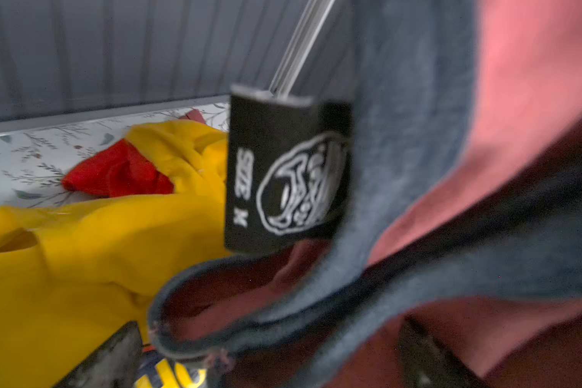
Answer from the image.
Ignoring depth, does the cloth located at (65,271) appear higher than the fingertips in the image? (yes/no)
Yes.

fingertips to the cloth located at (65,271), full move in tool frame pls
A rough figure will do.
The TCP reaches the cloth located at (65,271) after a tool-frame translation of 13 centimeters to the left, 3 centimeters down and 6 centimeters forward.

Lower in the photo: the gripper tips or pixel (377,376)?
In the photo, pixel (377,376) appears lower than the gripper tips.

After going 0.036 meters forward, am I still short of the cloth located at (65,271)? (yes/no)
yes

